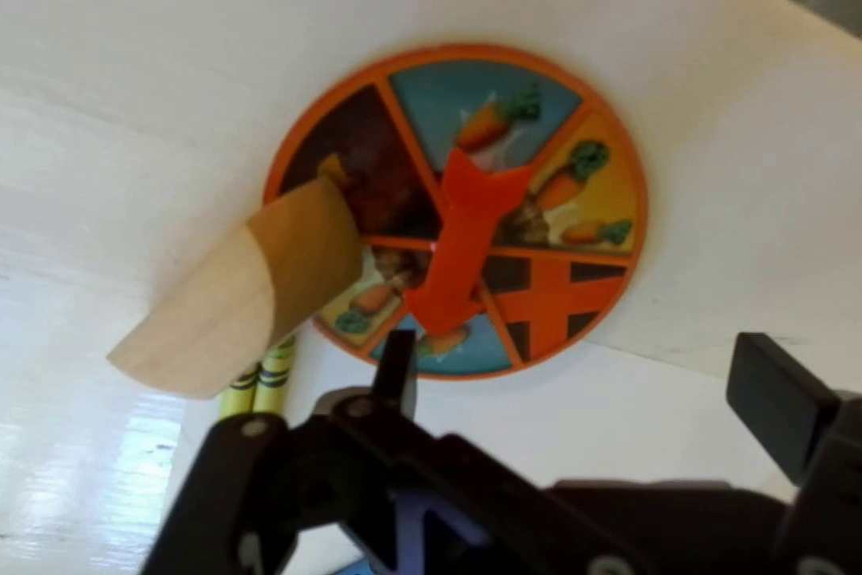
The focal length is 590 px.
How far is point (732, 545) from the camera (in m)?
0.083
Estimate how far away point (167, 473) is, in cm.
19.8
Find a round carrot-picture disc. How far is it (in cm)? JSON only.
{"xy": [483, 101], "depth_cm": 13.0}
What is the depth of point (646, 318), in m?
0.177
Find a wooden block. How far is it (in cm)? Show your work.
Position in the image: (284, 262)
Opposite edges: (141, 381), (349, 211)
Span in pixels = sqrt((349 - 141)**2 + (381 - 211)**2) = 269 px
Real span ~ 6.3 cm
Depth = focal length * real span / span in pixels = 590 * 6.3 / 269 = 13.8 cm
